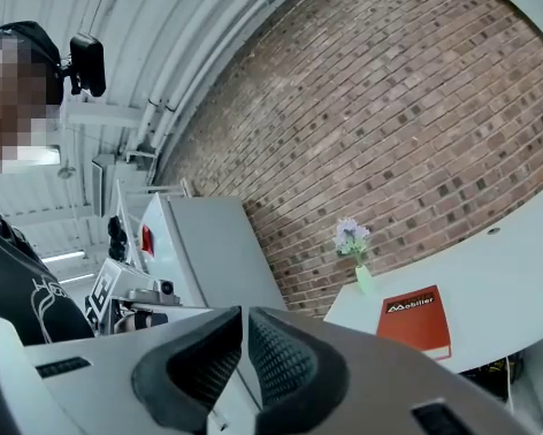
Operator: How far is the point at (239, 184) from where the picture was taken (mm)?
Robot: 1275 mm
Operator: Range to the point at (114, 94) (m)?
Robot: 1.075 m
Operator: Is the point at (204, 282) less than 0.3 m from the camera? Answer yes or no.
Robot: no
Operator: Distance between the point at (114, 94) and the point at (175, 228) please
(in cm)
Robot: 173.3 cm
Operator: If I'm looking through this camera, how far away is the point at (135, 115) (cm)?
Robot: 131.4 cm
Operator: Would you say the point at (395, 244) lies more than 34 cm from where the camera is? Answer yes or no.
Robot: yes
